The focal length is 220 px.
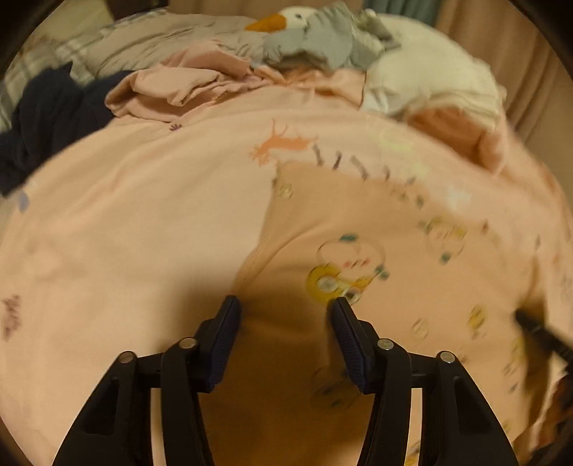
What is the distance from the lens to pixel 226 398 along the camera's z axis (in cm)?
9.3

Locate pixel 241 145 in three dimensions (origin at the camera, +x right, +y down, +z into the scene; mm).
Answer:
(-43, -98, 197)

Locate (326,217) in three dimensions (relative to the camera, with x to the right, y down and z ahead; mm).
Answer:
(29, -21, 158)

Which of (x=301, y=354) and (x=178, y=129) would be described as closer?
(x=301, y=354)

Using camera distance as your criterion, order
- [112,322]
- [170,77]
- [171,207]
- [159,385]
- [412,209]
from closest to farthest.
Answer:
[159,385] → [112,322] → [171,207] → [412,209] → [170,77]

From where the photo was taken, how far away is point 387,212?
16.8cm

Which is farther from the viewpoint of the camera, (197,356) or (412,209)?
(412,209)

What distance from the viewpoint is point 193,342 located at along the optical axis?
0.249ft

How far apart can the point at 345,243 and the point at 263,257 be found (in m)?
0.056

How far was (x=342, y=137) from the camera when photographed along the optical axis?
0.228 m

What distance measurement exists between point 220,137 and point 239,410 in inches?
8.86

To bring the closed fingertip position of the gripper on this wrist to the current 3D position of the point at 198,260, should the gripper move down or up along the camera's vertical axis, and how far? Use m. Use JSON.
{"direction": "up", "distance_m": 0.025}

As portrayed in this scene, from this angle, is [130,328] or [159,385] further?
[130,328]

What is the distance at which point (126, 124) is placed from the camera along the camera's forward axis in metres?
0.207

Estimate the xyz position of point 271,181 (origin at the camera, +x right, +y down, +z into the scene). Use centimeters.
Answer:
(-1.1, -5.3, 17.9)

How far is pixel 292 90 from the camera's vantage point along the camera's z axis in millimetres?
296

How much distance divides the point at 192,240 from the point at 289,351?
0.311 ft

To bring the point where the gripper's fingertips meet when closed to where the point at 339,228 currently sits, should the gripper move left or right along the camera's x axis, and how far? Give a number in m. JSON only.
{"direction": "right", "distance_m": 0.038}

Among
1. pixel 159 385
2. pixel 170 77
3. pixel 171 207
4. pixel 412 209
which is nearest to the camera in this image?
pixel 159 385

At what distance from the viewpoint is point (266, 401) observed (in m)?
0.094

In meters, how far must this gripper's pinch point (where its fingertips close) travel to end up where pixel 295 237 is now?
0.043

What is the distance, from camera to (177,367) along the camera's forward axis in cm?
6.2

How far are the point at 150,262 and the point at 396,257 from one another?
17.1 centimetres

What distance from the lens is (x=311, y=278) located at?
13.0cm

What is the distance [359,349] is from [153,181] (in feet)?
0.637

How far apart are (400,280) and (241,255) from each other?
109 mm

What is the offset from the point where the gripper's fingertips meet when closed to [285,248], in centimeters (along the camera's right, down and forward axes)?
(0.0, -3.3, 1.0)
